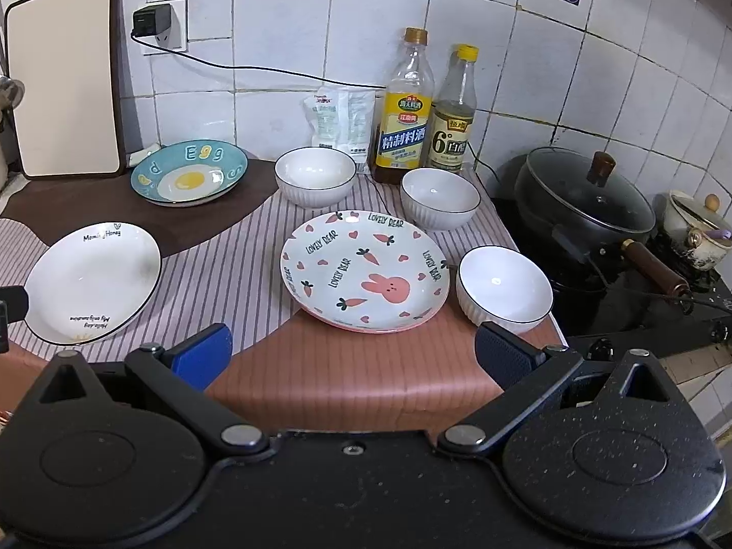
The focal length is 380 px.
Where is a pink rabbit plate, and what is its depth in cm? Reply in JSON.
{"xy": [365, 272], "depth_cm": 46.8}
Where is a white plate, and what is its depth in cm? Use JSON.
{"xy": [98, 277], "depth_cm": 41.2}
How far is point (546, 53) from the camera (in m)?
0.556
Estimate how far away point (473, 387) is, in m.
0.369
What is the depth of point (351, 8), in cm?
50.9
